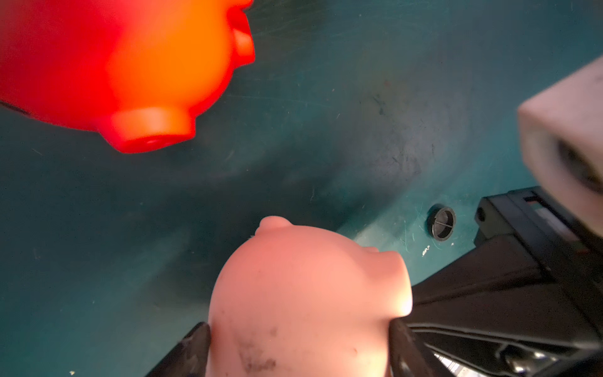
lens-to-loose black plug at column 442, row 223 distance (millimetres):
219
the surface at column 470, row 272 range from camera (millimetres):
113
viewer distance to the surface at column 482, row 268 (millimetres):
111
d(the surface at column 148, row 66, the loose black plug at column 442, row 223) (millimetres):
257
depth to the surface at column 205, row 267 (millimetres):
147
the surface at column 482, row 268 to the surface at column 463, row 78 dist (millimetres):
186
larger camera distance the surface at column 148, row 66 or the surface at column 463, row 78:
surface at column 463, row 78
